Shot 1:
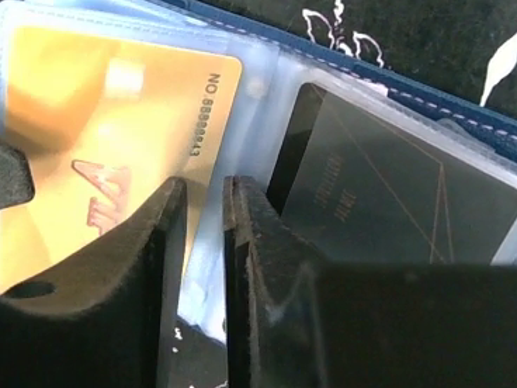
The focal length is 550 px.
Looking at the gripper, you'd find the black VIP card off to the right in this shot.
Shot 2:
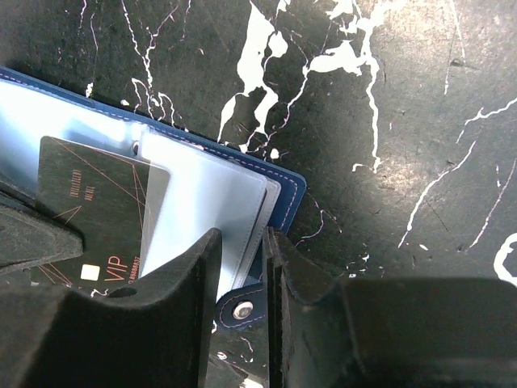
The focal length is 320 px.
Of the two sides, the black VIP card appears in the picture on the left.
